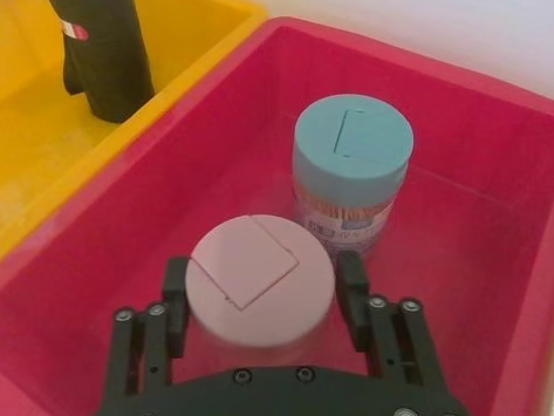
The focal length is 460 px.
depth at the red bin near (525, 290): 17 centimeters
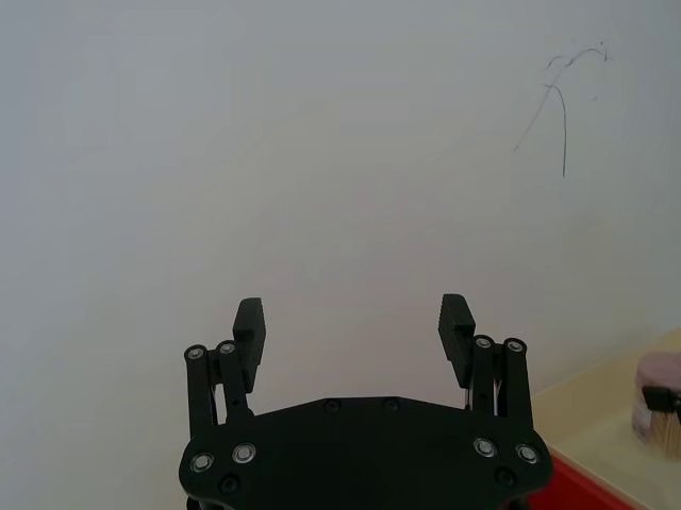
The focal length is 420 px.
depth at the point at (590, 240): 50 centimeters
